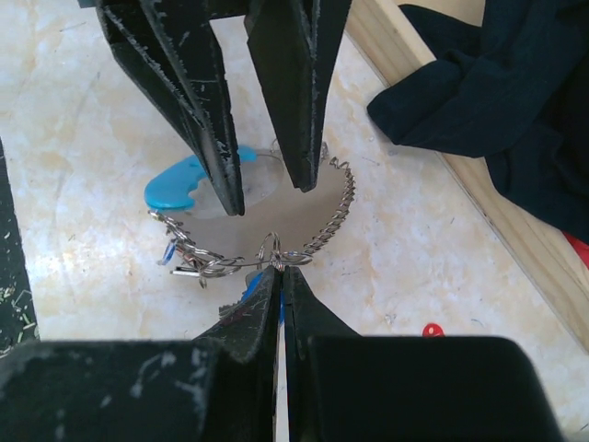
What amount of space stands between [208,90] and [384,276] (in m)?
0.262

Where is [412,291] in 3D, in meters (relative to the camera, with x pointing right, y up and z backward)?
(0.110, -0.063, -0.335)

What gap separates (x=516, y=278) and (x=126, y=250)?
0.376m

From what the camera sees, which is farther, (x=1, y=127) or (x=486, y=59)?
(x=486, y=59)

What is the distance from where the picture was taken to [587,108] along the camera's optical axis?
0.293 m

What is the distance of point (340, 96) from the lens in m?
0.335

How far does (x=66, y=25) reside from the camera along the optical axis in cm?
27.1

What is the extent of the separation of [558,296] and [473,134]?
20.4cm

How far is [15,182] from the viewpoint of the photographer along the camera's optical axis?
0.819ft

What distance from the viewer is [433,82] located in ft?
0.979

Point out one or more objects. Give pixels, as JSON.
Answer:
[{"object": "keyring", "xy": [179, 189]}]

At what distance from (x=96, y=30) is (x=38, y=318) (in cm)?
21.8

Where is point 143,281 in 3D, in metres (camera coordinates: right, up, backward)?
(-0.112, -0.043, -0.267)

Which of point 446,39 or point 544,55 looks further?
point 446,39

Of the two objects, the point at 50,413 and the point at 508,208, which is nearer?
the point at 50,413

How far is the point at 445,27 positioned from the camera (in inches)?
14.22

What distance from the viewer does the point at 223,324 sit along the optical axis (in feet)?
0.282

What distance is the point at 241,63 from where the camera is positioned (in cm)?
31.0
